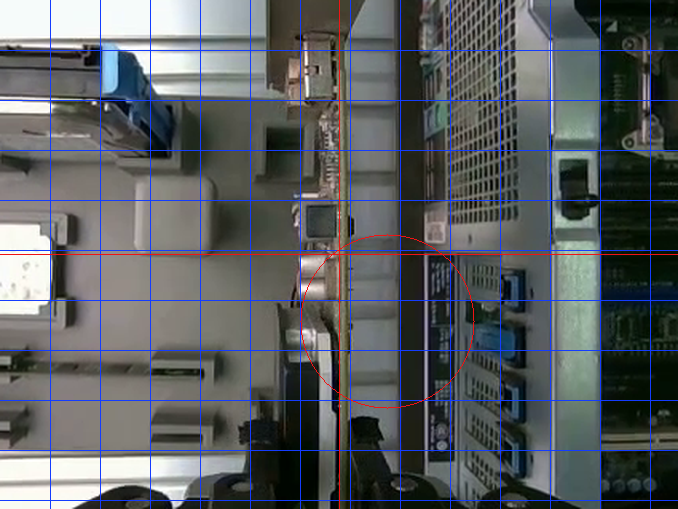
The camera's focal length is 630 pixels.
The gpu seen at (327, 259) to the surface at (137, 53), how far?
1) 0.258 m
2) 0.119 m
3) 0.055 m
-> 1) 0.258 m
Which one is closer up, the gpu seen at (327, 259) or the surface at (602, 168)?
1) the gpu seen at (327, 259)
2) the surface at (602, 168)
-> 1) the gpu seen at (327, 259)
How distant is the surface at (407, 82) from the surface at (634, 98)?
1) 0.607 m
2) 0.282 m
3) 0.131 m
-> 3) 0.131 m
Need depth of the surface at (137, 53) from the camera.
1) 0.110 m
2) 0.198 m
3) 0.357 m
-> 3) 0.357 m
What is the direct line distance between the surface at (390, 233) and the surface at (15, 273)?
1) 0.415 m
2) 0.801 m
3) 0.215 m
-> 3) 0.215 m
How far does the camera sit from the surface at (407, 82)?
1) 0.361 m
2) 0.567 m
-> 1) 0.361 m
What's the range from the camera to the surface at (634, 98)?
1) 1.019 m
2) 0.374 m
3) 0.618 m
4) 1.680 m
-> 2) 0.374 m
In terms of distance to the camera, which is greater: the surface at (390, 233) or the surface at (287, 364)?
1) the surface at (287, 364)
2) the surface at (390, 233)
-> 2) the surface at (390, 233)
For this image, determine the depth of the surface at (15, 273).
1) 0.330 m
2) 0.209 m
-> 1) 0.330 m
